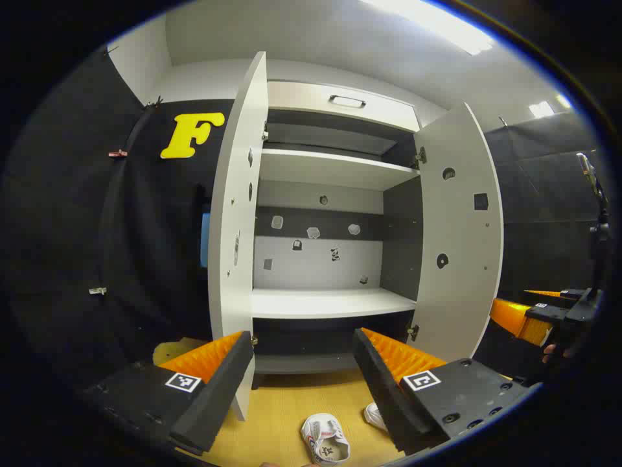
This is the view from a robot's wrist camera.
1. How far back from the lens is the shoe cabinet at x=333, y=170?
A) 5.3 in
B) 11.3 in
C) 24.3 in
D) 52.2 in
C
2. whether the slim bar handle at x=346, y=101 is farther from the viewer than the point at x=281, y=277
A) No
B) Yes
A
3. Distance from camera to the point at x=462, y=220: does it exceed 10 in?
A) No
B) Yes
B
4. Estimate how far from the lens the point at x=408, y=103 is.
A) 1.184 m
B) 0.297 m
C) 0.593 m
C
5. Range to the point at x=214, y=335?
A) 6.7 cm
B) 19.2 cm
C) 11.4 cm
B
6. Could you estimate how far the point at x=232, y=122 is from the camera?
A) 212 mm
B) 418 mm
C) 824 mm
A
